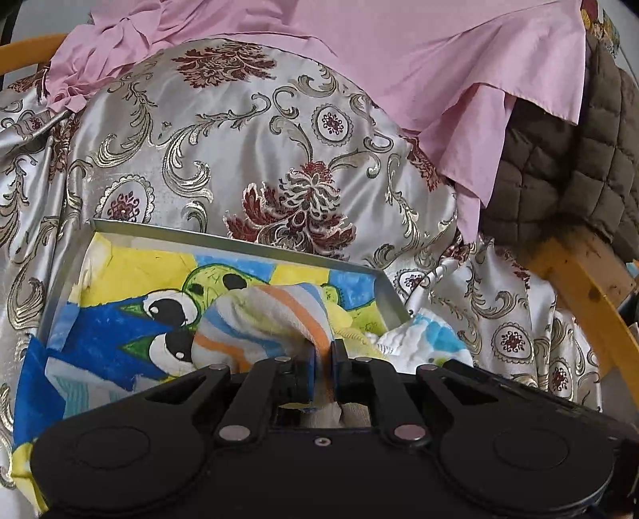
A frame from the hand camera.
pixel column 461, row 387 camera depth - 8.3 cm
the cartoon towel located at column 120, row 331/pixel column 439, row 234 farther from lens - Pixel column 439, row 234
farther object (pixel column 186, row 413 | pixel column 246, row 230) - Pixel column 246, row 230
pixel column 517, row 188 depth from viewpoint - 50.9 cm
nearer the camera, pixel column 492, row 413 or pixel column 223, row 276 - Pixel column 492, row 413
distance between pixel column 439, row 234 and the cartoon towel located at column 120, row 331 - 44.3 cm
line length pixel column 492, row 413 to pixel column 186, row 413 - 7.7 cm
